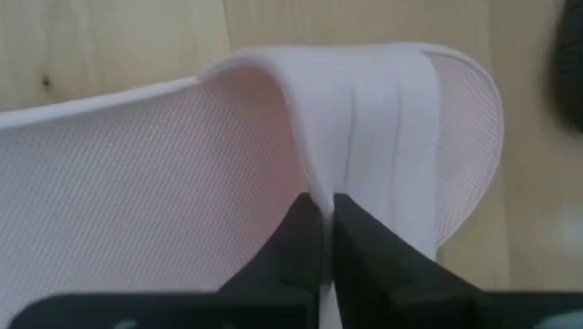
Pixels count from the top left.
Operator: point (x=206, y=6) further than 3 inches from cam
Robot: Yes
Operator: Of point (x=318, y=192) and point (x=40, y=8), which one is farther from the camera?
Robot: Point (x=40, y=8)
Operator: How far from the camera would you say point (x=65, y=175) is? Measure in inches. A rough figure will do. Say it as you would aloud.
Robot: Five inches
